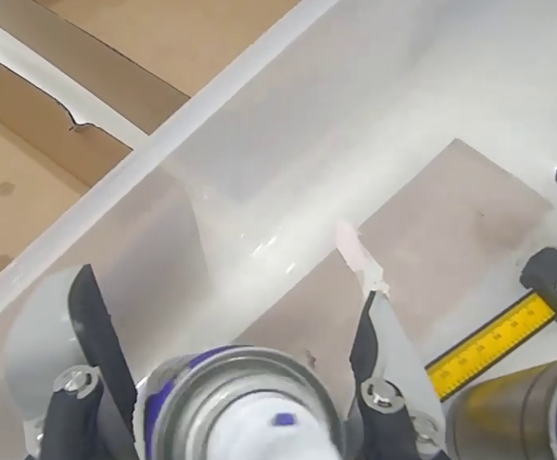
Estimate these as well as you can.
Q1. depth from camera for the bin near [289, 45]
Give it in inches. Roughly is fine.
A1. 6 inches

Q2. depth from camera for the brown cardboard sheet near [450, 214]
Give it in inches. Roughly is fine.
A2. 9 inches

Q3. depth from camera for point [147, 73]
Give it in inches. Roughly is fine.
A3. 8 inches

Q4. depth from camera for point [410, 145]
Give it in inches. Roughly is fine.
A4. 11 inches

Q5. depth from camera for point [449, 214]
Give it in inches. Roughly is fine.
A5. 9 inches

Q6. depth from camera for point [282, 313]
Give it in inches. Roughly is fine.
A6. 8 inches

